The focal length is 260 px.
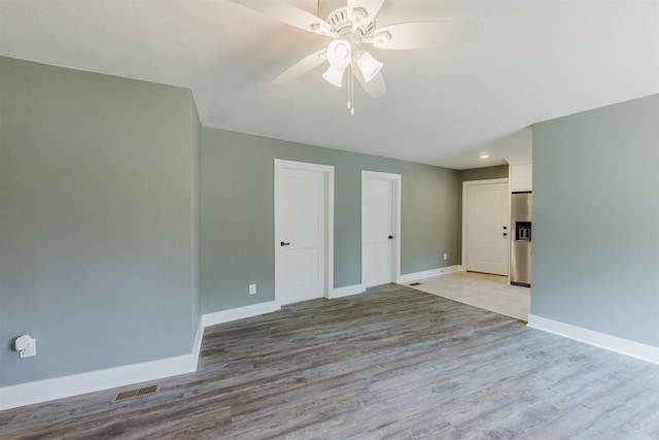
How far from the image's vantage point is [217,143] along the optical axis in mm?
3246

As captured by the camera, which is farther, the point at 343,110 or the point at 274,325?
the point at 274,325

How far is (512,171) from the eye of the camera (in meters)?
4.93

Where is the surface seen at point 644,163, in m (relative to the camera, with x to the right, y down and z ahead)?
(2.86, -0.51, 2.39)

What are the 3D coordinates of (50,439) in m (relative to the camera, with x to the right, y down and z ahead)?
(-1.64, 1.29, 1.55)

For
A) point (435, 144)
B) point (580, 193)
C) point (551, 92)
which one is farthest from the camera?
point (435, 144)

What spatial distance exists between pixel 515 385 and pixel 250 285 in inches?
114

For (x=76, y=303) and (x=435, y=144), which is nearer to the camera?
(x=76, y=303)

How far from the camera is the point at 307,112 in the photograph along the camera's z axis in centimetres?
273

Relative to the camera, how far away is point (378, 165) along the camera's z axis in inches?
188

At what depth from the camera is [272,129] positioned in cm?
326

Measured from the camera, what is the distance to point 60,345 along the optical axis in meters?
1.90

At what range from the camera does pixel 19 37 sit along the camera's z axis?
62.6 inches

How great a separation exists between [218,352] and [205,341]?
0.32 meters

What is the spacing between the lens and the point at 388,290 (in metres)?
4.67

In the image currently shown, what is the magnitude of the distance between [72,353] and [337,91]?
9.43 ft

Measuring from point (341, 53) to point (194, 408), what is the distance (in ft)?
7.85

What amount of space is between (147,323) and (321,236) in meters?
2.54

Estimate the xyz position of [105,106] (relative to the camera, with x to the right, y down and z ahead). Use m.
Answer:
(-1.72, -0.87, 2.02)

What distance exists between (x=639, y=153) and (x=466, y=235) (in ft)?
12.5

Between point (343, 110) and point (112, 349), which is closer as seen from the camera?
point (112, 349)

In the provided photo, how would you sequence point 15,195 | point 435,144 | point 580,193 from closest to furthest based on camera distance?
point 15,195 → point 580,193 → point 435,144

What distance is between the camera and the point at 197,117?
8.99 ft
